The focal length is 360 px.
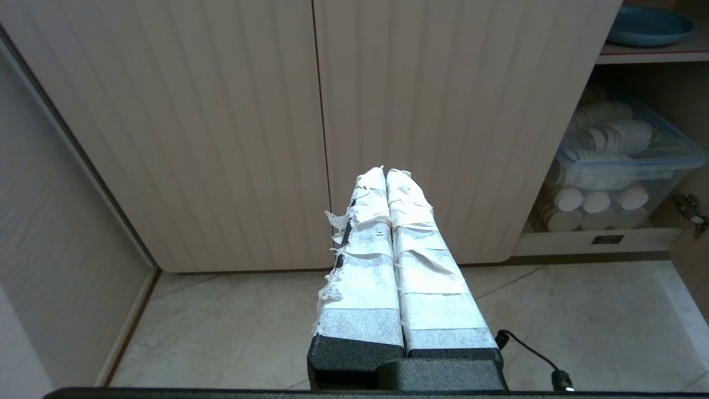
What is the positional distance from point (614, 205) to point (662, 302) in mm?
256

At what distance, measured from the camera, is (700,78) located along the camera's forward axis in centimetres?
77.7

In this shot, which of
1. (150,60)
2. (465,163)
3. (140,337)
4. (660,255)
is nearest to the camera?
(150,60)

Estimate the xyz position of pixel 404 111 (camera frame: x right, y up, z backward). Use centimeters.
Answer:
(8.3, 15.1, -58.9)

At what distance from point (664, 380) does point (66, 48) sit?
47.23 inches

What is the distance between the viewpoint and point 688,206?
2.650ft

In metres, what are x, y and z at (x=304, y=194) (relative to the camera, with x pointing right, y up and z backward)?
(-0.096, 0.018, -0.712)

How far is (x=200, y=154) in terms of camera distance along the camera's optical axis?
0.639m

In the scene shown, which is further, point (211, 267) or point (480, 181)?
point (211, 267)

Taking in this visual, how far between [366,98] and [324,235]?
33.8cm

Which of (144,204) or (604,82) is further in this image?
(604,82)

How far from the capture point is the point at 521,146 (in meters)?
0.642

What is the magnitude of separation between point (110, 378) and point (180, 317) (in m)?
0.171

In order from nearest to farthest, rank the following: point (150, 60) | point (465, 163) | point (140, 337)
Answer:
point (150, 60) → point (465, 163) → point (140, 337)

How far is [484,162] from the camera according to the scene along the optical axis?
2.188 ft

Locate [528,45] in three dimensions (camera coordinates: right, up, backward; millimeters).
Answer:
(255, 231, -518)

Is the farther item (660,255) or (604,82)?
(604,82)

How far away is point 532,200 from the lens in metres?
0.737

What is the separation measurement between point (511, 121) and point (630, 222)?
1.697 feet

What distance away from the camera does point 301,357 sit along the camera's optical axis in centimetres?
76.8

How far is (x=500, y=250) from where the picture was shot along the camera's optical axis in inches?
33.38

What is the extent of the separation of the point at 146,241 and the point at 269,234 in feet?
0.923

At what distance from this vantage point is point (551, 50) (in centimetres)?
52.4
